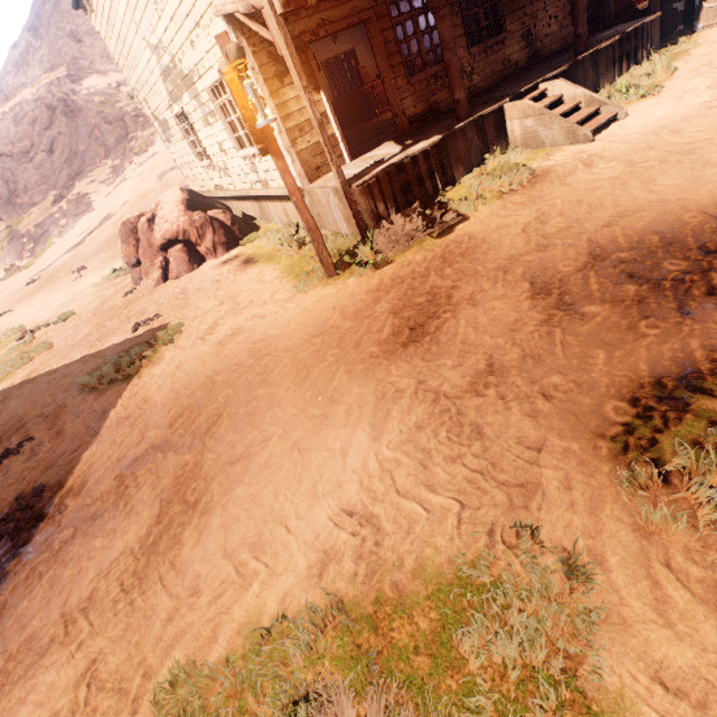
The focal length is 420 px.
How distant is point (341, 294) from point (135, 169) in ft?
86.7

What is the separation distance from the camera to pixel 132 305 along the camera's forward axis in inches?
402

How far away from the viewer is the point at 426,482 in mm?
3018

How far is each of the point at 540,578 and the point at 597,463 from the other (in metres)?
0.88

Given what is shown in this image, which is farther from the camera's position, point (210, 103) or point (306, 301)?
point (210, 103)

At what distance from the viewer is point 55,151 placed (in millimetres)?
33976

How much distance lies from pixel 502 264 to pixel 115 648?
5.08 m

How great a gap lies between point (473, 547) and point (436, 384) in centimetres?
157

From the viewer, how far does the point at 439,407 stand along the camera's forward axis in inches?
138

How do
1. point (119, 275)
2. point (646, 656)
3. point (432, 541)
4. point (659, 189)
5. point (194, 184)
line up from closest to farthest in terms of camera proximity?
point (646, 656) → point (432, 541) → point (659, 189) → point (119, 275) → point (194, 184)

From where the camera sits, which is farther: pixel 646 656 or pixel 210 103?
pixel 210 103

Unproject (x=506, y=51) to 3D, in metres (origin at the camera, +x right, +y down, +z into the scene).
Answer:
(3.76, -7.76, 10.12)

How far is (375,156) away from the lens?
8.21 meters

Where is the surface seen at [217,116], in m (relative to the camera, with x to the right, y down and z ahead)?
(-3.25, -5.64, 9.71)

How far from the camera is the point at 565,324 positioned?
12.3 ft

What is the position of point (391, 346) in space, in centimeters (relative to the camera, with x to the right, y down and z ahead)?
(37, -13, 456)

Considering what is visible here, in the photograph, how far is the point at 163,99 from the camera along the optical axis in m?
12.3

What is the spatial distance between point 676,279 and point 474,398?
7.28 ft

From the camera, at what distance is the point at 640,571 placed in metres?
2.08

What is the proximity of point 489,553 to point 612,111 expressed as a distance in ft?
29.2

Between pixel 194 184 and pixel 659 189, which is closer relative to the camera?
pixel 659 189

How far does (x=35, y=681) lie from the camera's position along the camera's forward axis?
3.02m

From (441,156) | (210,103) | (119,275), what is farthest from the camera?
(119,275)
